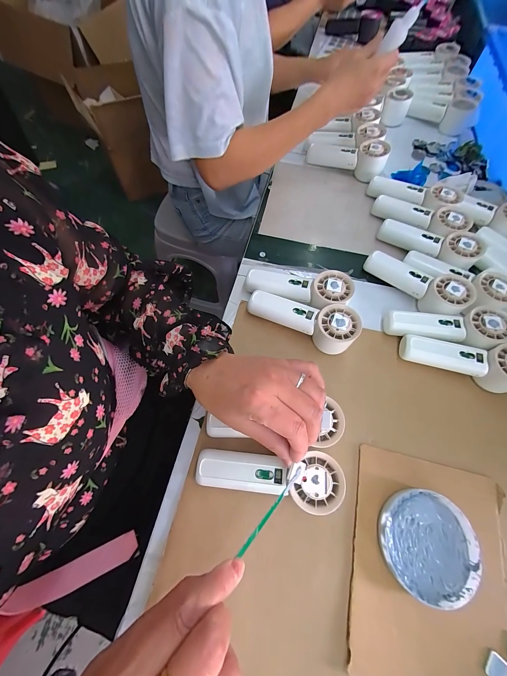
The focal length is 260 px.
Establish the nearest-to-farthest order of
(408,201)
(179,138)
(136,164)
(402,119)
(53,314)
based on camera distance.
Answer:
(53,314) → (179,138) → (408,201) → (402,119) → (136,164)

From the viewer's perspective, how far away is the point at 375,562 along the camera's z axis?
278 millimetres

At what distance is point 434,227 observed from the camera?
43.8 centimetres

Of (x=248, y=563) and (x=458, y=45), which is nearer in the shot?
(x=248, y=563)

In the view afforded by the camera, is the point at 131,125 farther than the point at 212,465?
Yes

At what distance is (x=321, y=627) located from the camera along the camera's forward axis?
258mm

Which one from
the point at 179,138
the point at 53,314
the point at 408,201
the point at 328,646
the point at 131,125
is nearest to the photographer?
the point at 53,314

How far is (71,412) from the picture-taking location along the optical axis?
0.20m

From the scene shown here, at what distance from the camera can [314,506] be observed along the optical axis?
260mm

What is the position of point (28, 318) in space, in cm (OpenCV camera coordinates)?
(-15.0, -1.3, 17.2)

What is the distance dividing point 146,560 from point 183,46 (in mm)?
630

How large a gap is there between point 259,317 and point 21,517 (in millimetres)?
314

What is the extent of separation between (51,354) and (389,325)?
1.313ft

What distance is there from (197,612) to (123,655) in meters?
0.04

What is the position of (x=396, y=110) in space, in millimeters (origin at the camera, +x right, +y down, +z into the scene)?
(336, -536, 605)

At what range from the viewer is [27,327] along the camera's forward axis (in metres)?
0.17

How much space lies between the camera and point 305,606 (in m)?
0.26

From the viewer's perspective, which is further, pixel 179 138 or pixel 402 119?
pixel 402 119

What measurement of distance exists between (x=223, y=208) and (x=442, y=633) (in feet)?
2.46

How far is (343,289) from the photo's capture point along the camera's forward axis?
36.2 cm

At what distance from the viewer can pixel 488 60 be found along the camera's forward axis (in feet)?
2.10

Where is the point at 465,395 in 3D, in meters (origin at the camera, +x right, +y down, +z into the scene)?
(0.296, 0.081, 0.358)

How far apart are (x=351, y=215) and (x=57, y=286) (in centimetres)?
50.3
